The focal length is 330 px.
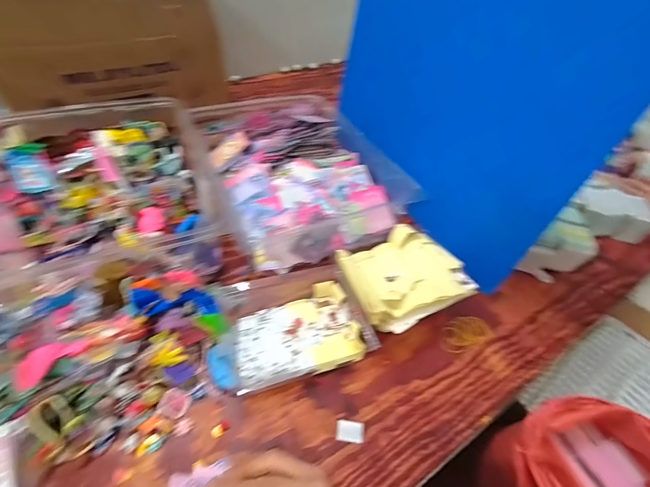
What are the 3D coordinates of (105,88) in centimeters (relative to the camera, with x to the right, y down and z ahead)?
(-51.3, -36.1, 78.1)

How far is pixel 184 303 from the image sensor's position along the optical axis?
19.03 inches

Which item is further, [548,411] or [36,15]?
[36,15]

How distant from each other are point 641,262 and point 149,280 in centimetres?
97.9

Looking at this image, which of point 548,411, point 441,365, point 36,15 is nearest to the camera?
point 548,411

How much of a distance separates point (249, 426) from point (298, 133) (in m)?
0.565

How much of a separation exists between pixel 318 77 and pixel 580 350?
3.828ft

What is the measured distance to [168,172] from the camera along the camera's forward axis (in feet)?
2.164

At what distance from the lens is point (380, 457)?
43.0 centimetres

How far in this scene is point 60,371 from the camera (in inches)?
16.13

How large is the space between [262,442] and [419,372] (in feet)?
0.800

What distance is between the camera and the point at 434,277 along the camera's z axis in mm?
538

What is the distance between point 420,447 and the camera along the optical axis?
0.441 meters

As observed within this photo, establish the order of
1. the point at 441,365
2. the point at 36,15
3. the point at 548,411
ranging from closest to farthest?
the point at 548,411 < the point at 441,365 < the point at 36,15

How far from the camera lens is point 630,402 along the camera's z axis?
67.5 cm

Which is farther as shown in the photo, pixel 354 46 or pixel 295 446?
pixel 354 46

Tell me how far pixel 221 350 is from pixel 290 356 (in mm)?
100

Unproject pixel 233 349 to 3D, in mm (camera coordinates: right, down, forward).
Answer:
(-136, 158, 498)

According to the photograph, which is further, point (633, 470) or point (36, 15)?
point (36, 15)

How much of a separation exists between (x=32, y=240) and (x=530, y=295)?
86.9 centimetres

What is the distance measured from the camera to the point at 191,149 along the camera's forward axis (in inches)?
25.34

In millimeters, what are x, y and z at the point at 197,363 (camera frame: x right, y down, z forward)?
(-179, 168, 469)

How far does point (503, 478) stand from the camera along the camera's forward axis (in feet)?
1.425
